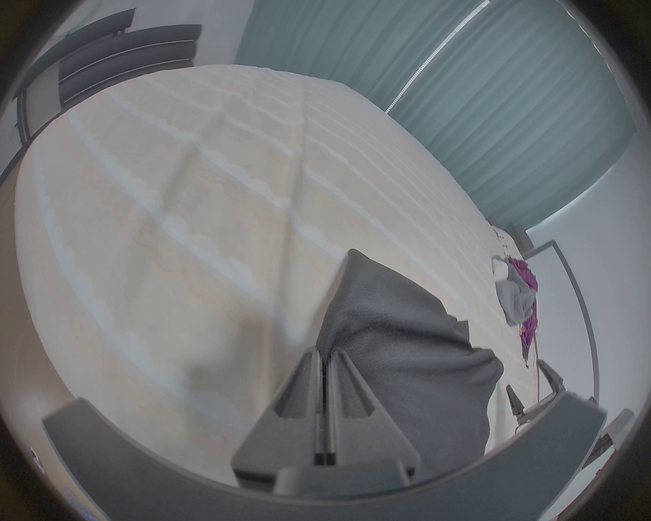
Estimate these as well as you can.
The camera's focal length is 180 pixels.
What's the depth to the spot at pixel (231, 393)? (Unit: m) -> Approx. 0.075 meters.
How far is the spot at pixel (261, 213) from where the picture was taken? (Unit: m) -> Approx. 0.137 meters.
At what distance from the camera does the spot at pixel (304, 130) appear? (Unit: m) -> Approx. 0.233 meters.
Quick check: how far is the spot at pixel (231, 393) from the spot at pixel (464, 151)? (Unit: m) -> Approx. 1.745 meters.
